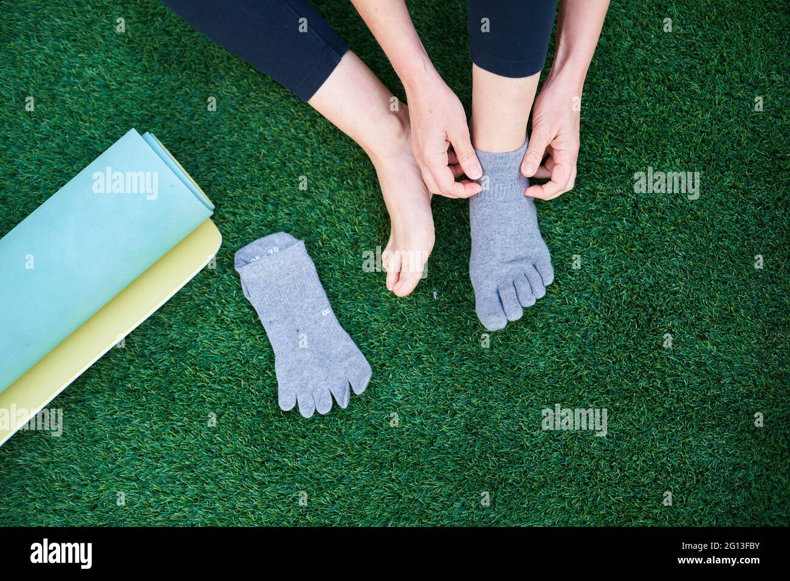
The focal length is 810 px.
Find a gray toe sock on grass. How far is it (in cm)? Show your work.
Location: (505, 242)
Edge pixels: (502, 154), (504, 326)
Size in the image = sqrt((504 - 502)**2 + (326 - 154)**2) = 172 px
Actual size ~ 20.0 cm
Distance from the camera = focal length * actual size / size in the image = 810 * 20.0 / 172 = 94.2 cm
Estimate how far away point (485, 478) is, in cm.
95.4
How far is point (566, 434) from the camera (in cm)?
95.6
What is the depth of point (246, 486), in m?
0.96
